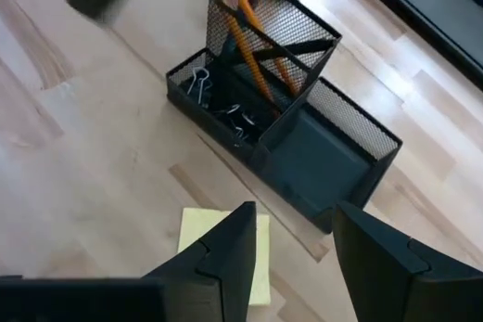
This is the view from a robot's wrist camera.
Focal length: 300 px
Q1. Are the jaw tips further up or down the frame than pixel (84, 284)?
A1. In the frame, the jaw tips appear further up.

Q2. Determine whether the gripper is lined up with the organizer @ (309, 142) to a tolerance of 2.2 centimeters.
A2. No

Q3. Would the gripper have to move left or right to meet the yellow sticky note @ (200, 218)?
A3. Left, that's it.

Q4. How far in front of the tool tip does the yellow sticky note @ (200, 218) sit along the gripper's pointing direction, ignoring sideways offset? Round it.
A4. Estimated 5 inches.

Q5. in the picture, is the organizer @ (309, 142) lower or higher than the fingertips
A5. The organizer @ (309, 142) is higher in the picture.

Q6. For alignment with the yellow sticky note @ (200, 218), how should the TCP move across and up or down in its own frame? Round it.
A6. The gripper should go 3 inches to the left and 3 inches down.

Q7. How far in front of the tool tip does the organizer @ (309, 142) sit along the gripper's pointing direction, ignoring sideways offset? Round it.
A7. I'd say 8 inches.

